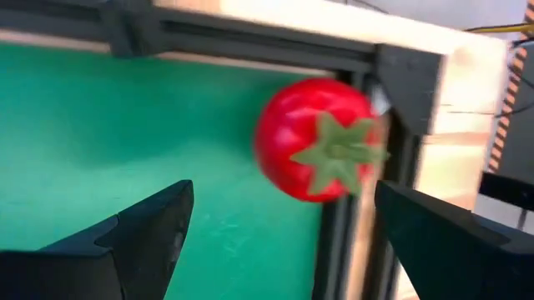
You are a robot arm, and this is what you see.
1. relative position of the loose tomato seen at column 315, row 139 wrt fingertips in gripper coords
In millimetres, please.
right: 16 millimetres; up: 10 millimetres; forward: 42 millimetres
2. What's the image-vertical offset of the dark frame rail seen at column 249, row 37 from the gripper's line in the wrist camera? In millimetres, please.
up: 62 millimetres
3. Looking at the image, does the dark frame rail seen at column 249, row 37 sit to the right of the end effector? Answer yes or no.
no
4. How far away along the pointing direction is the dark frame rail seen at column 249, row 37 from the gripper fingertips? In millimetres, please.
94 millimetres
